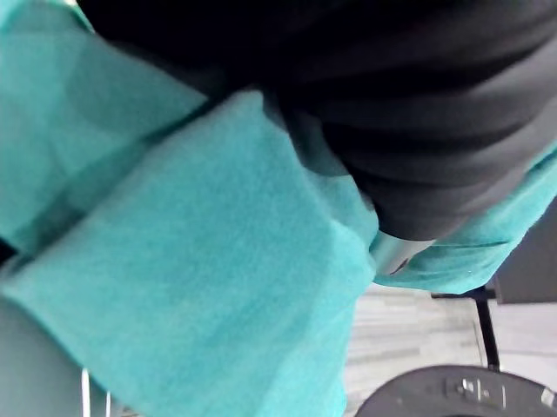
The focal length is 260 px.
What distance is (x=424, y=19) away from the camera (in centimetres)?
4.1

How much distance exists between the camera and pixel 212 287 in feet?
0.214

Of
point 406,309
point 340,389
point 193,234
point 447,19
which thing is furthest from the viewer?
point 406,309

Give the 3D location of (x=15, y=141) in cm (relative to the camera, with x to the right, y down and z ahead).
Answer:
(-5.3, -1.5, 5.1)

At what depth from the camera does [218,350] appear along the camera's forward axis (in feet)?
0.223

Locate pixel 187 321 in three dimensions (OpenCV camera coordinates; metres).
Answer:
(-0.024, 0.025, 0.065)

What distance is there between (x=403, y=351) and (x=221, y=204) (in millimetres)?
1061

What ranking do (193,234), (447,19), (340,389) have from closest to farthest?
(447,19) → (193,234) → (340,389)

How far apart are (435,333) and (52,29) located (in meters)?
1.279

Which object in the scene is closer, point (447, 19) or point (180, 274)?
point (447, 19)

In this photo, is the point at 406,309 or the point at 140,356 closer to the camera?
the point at 140,356

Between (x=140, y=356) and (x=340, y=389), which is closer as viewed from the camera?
(x=140, y=356)

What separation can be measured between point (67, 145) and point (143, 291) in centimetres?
3.5

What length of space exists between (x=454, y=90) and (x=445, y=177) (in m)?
0.021

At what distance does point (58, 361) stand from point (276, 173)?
0.063 metres

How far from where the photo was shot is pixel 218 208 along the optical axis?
0.061 metres

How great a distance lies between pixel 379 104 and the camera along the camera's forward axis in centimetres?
5.2

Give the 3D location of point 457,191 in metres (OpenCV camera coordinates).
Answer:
(0.043, -0.007, 0.066)

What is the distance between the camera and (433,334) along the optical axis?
1038 millimetres

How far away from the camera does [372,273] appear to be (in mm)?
85

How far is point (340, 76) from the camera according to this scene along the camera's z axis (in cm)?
5.2

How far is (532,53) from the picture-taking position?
0.145ft

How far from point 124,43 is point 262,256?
0.055 m
